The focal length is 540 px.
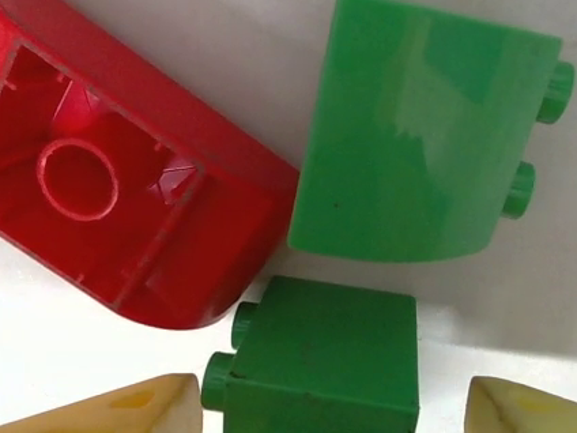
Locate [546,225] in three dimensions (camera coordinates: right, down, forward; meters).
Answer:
(0.046, 0.002, 0.092)

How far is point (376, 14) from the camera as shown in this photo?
2.29 inches

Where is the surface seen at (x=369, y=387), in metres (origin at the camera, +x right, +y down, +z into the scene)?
(0.012, 0.026, 0.080)

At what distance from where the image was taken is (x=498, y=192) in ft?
0.243

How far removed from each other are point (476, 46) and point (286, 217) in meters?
0.041

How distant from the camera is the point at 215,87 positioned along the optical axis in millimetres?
95

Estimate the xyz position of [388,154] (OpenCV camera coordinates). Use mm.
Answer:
(12, -8, 64)

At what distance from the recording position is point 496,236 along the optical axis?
0.311 feet

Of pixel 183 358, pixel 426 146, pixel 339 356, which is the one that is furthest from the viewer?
pixel 183 358

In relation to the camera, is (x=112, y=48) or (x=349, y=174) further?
(x=112, y=48)

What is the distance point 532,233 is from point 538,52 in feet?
0.128

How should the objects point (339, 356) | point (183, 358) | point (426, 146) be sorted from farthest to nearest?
point (183, 358), point (339, 356), point (426, 146)

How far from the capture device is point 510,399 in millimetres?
79

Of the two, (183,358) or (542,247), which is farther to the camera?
(183,358)

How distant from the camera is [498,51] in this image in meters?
0.062

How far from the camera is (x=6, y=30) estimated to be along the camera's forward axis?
3.02 inches

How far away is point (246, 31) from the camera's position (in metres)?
0.090

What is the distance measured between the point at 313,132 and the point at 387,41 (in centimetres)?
1.3

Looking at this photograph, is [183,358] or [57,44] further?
[183,358]

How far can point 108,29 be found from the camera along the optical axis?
9.5cm
